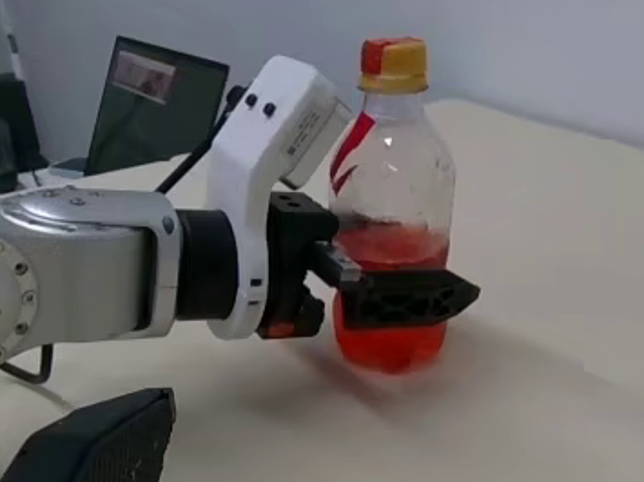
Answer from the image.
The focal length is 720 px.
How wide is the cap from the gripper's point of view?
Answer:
approx. 1.2in
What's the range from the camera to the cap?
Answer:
approx. 12.7in
